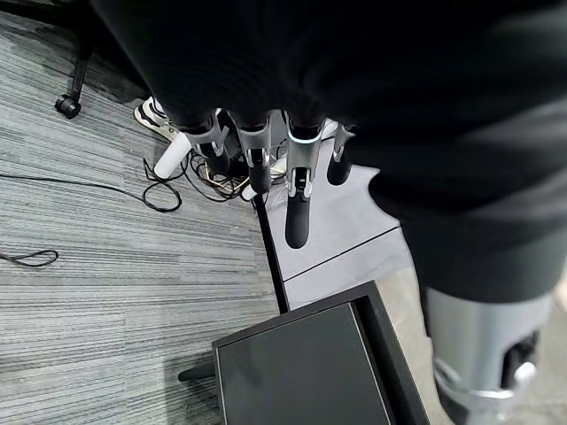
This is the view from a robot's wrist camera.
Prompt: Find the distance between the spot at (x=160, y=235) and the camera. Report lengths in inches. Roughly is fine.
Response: Approx. 34 inches

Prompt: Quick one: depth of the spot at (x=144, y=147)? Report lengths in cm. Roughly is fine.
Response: Approx. 95 centimeters

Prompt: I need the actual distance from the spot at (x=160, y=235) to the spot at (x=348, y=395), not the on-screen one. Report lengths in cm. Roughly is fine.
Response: Approx. 70 centimeters

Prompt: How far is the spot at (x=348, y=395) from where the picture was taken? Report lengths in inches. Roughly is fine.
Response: Approx. 15 inches

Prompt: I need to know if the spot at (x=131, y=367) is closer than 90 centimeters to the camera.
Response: Yes

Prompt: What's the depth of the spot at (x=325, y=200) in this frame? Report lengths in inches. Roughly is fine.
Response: Approx. 39 inches

